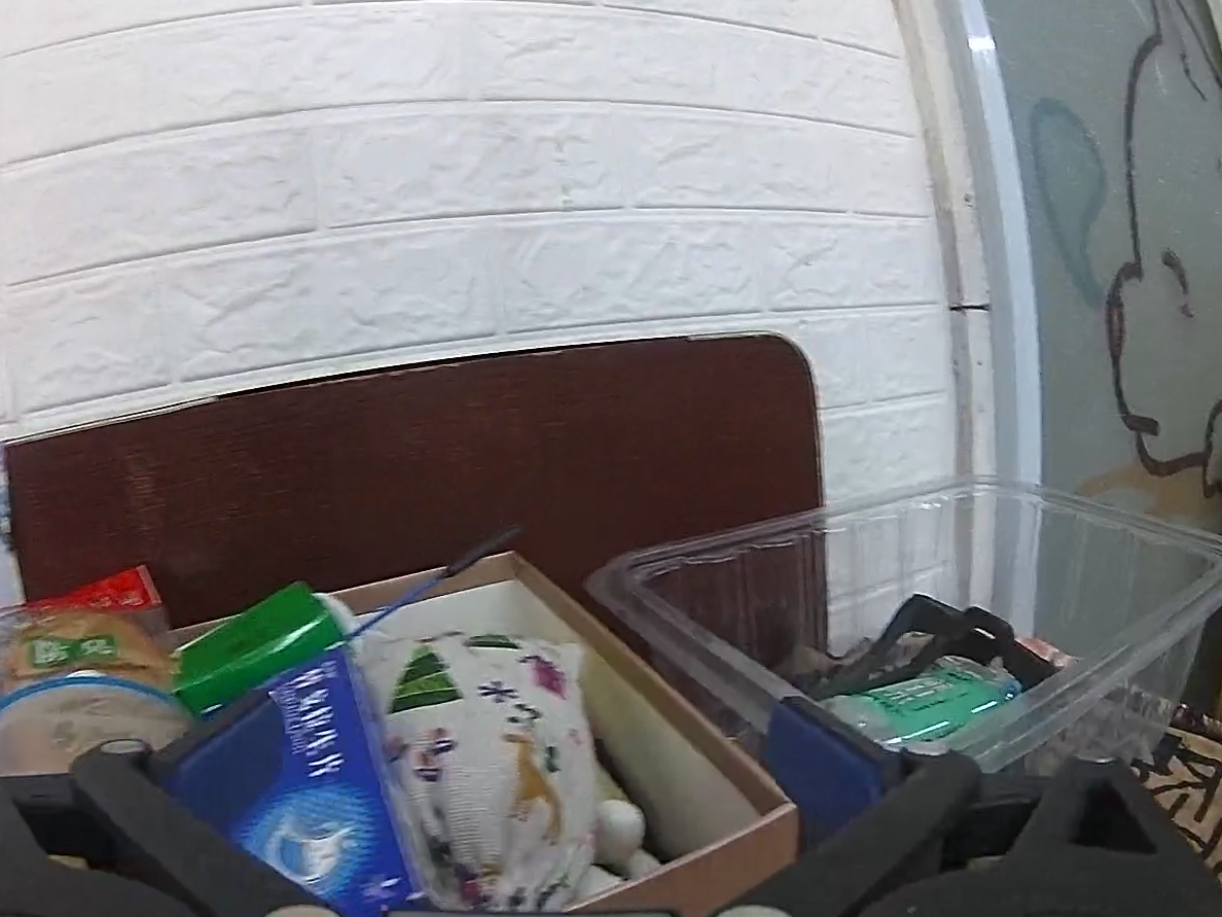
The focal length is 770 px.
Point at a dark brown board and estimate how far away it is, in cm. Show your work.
Position in the image: (427, 467)
Opposite edges: (404, 368), (425, 567)
Size in pixels = sqrt((425 - 404)^2 + (567 - 368)^2) = 200 px
Real size ≈ 10.5 cm
Depth = focal length * real size / size in pixels = 770 * 10.5 / 200 = 40.4 cm
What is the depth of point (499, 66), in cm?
41.1
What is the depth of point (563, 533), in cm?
42.3
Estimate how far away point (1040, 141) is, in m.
0.539
